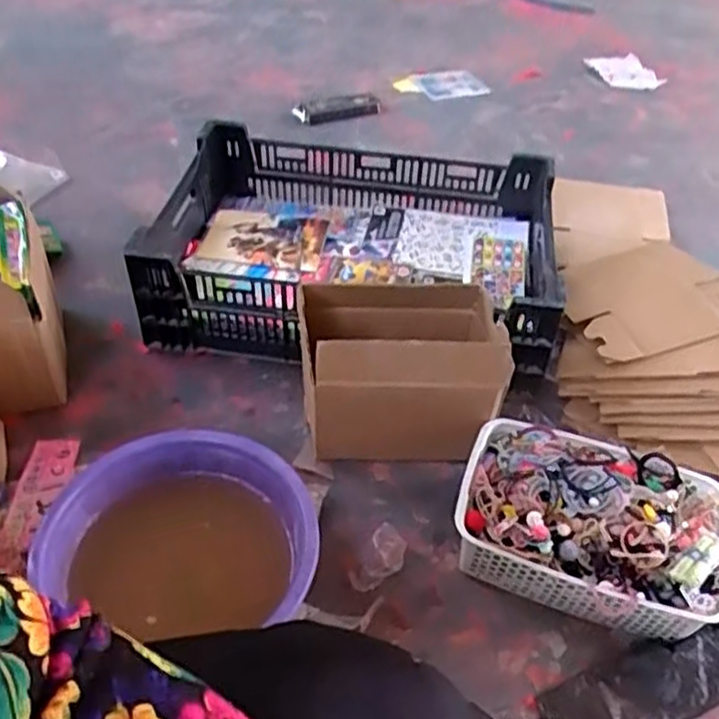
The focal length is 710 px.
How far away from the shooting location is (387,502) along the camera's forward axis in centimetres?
93.0

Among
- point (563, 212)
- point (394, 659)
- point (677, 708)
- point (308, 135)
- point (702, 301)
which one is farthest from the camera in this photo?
point (308, 135)

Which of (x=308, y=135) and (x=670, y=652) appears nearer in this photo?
(x=670, y=652)

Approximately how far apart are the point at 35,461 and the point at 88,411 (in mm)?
124

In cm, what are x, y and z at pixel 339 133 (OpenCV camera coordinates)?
(-4.3, -49.4, 155.6)

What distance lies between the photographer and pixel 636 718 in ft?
2.400

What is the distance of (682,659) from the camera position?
75.2 cm

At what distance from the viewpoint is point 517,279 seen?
1108 millimetres

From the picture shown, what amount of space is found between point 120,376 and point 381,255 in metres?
0.453

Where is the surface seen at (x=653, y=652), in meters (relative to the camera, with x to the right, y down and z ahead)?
(0.319, 0.318, 0.772)

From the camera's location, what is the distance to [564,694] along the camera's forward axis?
2.476 feet

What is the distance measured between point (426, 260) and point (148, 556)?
2.072 feet

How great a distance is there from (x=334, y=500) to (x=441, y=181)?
59.5 centimetres

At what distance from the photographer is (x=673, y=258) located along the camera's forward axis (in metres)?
1.164

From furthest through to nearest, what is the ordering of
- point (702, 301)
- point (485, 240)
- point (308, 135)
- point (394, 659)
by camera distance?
point (308, 135) → point (485, 240) → point (702, 301) → point (394, 659)

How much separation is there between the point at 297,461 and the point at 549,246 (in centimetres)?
47.9

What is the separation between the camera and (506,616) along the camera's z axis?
82.6 cm

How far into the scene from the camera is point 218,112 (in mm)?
1795

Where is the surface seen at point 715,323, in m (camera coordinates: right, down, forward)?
(0.494, -0.050, 0.988)

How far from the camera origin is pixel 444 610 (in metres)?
0.826

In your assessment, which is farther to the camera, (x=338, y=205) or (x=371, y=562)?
(x=338, y=205)

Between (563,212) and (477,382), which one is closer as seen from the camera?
(477,382)

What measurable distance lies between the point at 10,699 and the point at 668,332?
0.939m
